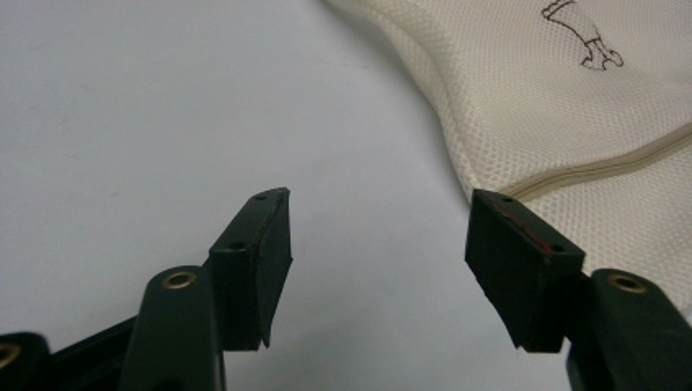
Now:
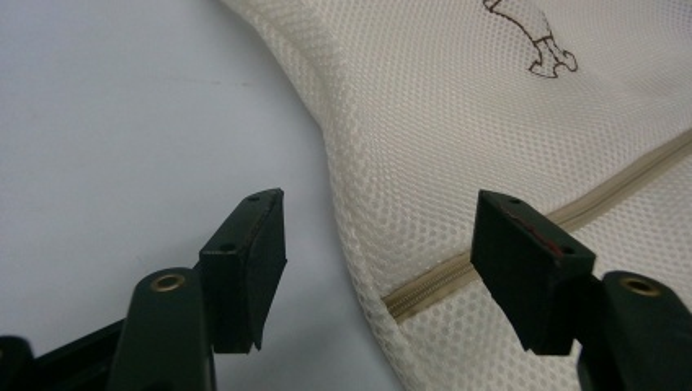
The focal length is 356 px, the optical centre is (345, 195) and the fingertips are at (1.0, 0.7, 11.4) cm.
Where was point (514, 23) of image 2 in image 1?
[568, 28]
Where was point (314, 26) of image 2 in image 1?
[427, 20]
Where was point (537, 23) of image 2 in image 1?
[587, 28]
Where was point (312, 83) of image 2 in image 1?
[425, 63]
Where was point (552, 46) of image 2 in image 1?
[601, 46]
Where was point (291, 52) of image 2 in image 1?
[407, 40]
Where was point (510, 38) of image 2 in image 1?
[564, 39]
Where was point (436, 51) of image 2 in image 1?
[505, 47]
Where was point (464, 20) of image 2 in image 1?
[526, 25]
